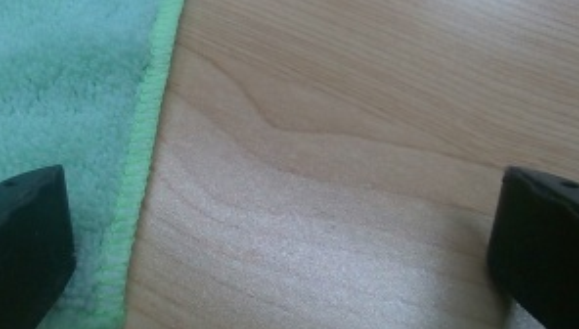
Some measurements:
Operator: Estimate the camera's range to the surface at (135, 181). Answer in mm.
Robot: 101 mm
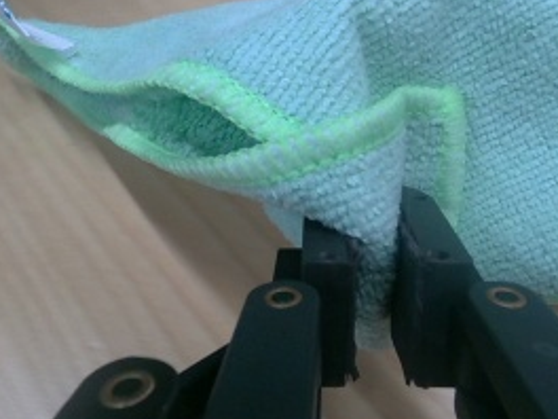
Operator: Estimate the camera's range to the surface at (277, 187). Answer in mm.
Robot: 82 mm
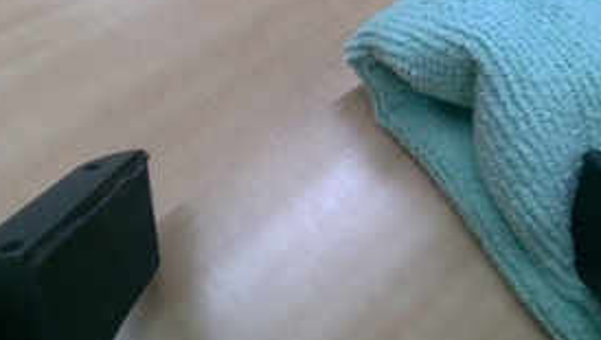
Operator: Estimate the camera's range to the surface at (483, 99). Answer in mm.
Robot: 88 mm
